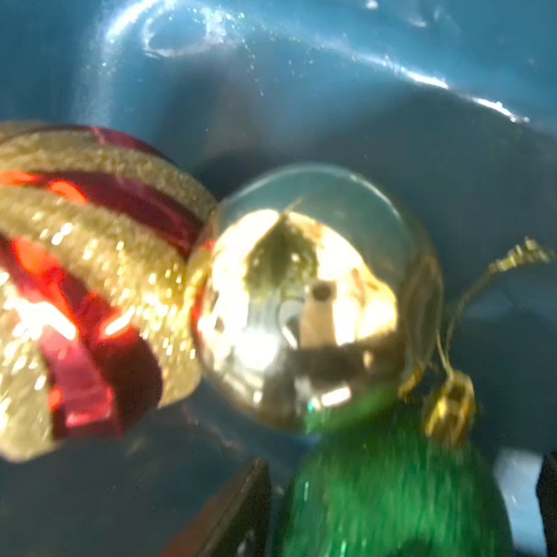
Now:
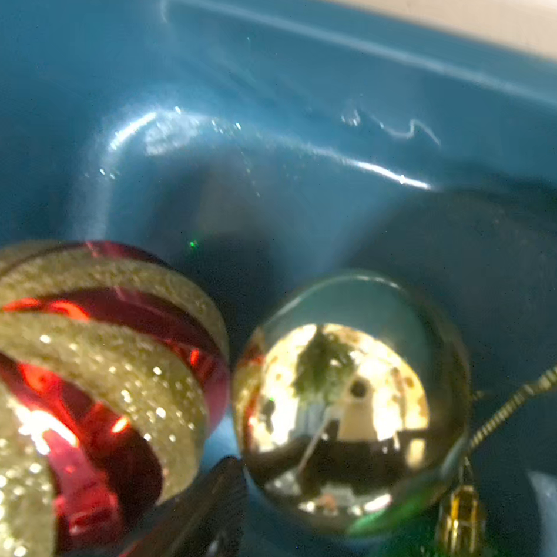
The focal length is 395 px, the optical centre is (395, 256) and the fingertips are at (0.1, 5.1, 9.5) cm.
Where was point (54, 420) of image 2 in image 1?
[47, 305]
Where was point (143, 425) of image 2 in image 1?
[141, 321]
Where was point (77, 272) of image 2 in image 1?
[76, 153]
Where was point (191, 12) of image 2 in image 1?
out of view
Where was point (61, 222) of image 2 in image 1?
[63, 112]
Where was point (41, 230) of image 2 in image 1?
[42, 115]
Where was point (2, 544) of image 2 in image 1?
out of view
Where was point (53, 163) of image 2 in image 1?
[51, 47]
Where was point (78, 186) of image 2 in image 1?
[80, 78]
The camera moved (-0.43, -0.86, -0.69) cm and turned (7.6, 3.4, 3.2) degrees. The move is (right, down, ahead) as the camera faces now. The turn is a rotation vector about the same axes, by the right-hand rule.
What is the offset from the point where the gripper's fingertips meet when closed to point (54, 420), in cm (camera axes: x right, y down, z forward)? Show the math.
In image 1: (47, 305)
Lens distortion: small
Corrected for the turn = (47, 305) rotated by (-7.6, -3.4, -3.2) degrees = (-4, 386)
Disparity in x = -4 - 54 = -58 px
Pixels from centre = -4 - 395 = -399 px
Depth = (focal length * move right - pixels from centre * move ahead) / disparity = (395 * (-0.43) - (-399) * (-0.69)) / (-58) = (-169.85 - 275.31) / (-58) = -445.16 / (-58) = 7.7 cm
Right of the camera: about -6.7 cm
Down from the camera: about 3.0 cm
From the fingertips = (right, down, depth) - fingertips = (-6.7, 3.0, 7.7) - (0.1, 5.1, 9.5) = (-6.8, -2.1, -1.8) cm
If I closed now, would that point be between the fingertips? no
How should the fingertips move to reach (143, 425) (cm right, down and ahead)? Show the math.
In image 1: (141, 321)
Lens distortion: small
Corrected for the turn = (141, 321) rotated by (-7.6, -3.4, -3.2) degrees = (103, 396)
Disparity in x = 103 - 143 = -40 px
Pixels from centre = 103 - 395 = -292 px
Depth = (focal length * move right - pixels from centre * move ahead) / disparity = (395 * (-0.43) - (-292) * (-0.69)) / (-40) = (-169.85 - 201.48) / (-40) = -371.33 / (-40) = 9.3 cm
Right of the camera: about -6.0 cm
Down from the camera: about 3.7 cm
From the fingertips = (right, down, depth) - fingertips = (-6.0, 3.7, 9.3) - (0.1, 5.1, 9.5) = (-6.1, -1.4, -0.2) cm
If I closed now, would that point be between the fingertips? no
